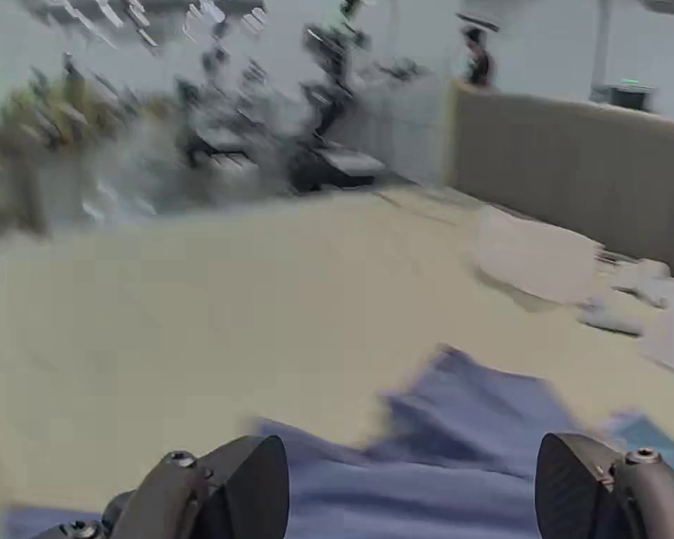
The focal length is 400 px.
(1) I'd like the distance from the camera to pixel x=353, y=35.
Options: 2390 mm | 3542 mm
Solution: 2390 mm
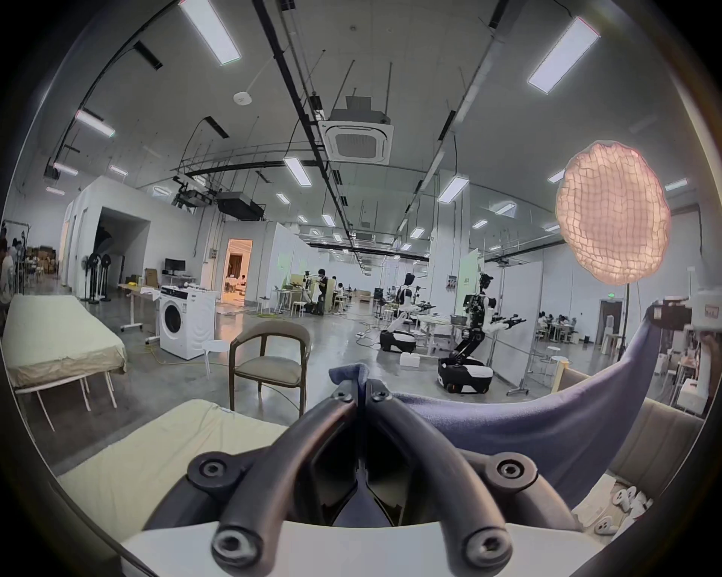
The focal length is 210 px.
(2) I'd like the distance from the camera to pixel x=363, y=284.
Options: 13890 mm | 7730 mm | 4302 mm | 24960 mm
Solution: 7730 mm
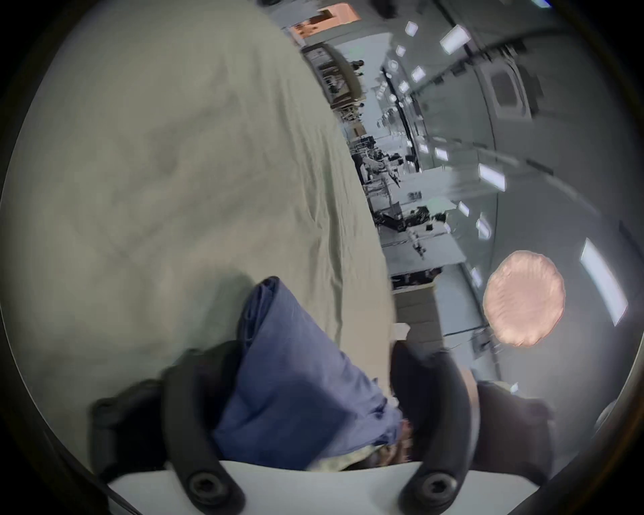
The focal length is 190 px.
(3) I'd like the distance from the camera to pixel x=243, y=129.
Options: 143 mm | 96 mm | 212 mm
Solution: 143 mm
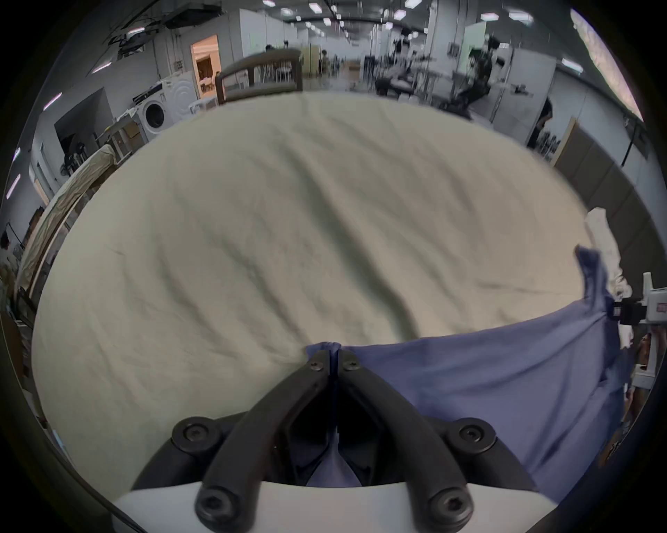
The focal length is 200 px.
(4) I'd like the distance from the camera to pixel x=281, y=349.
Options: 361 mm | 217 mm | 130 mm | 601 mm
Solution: 130 mm
